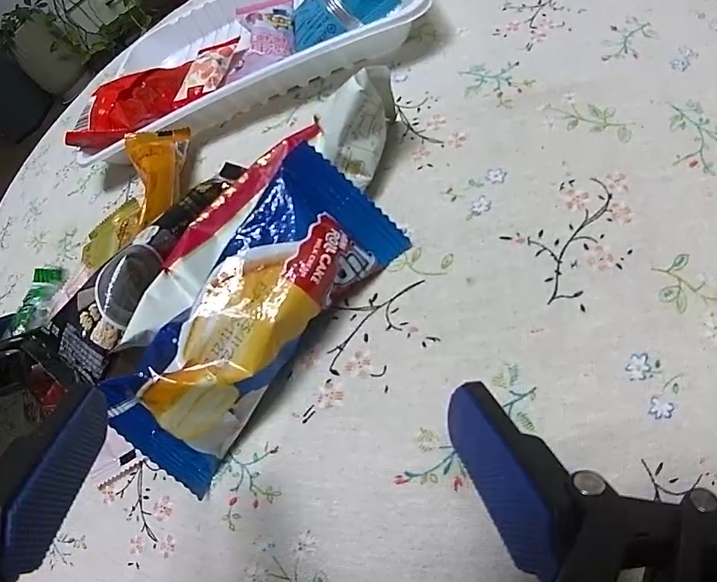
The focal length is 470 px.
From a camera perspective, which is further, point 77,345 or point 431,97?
point 431,97

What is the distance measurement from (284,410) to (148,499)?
73mm

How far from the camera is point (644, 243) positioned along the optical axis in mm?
144

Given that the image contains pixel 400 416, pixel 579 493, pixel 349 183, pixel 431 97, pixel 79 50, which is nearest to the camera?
pixel 579 493

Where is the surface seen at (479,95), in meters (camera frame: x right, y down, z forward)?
(0.062, -0.093, 0.207)

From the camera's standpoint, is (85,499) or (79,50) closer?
(85,499)

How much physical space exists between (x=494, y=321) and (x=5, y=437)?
283 millimetres

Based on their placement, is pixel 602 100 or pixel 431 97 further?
pixel 431 97

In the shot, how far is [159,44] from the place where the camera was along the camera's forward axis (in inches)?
14.55

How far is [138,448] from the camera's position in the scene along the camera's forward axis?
5.74 inches

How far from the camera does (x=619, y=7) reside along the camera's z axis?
0.652 feet

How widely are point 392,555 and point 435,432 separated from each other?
0.136ft

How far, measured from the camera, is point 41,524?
63 mm

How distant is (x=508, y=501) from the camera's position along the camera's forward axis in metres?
0.084

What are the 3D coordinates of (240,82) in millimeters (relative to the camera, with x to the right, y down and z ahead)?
(-66, -122, 243)

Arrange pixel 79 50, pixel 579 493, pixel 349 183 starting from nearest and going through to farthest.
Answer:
pixel 579 493
pixel 349 183
pixel 79 50

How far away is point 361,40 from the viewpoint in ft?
0.741

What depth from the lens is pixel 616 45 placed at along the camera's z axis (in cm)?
18.8

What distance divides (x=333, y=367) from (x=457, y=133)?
0.118 metres

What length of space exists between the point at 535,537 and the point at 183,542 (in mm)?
137

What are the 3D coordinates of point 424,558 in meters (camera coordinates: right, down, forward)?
(0.023, 0.081, 0.123)

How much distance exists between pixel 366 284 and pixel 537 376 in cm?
7.5

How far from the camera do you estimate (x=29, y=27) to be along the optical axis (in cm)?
143.8
